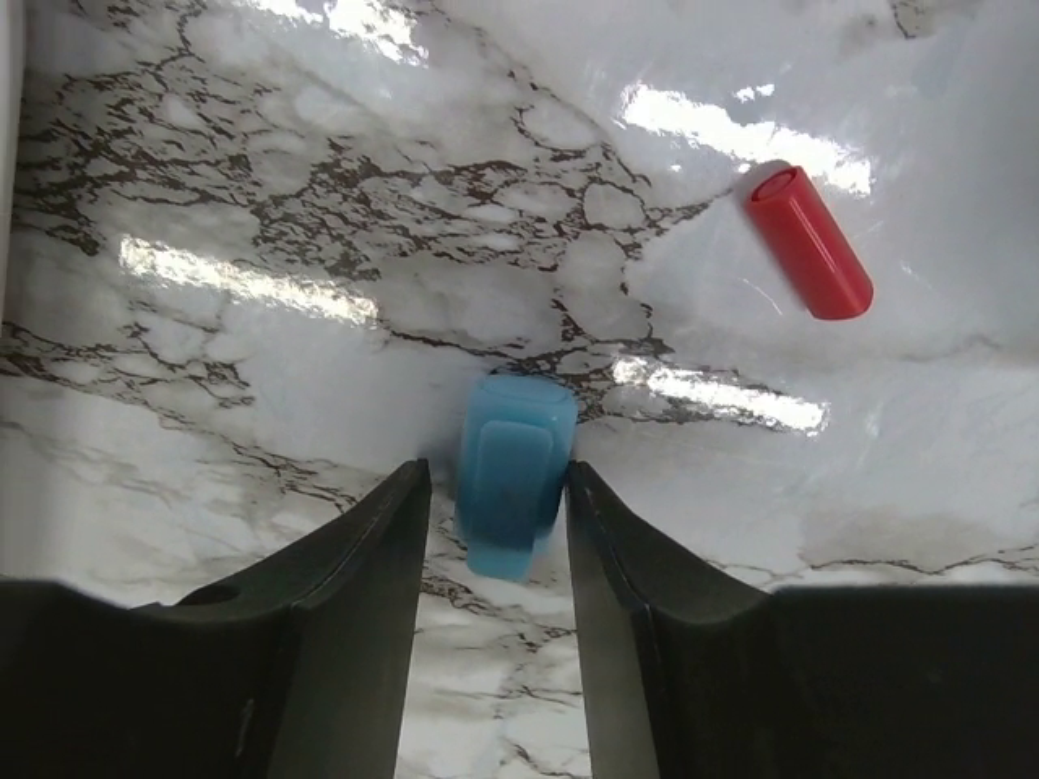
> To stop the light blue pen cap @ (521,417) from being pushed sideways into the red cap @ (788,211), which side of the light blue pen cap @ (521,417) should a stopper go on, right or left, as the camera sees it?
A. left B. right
B. right
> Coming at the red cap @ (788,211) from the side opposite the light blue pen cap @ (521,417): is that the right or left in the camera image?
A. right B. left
A. right
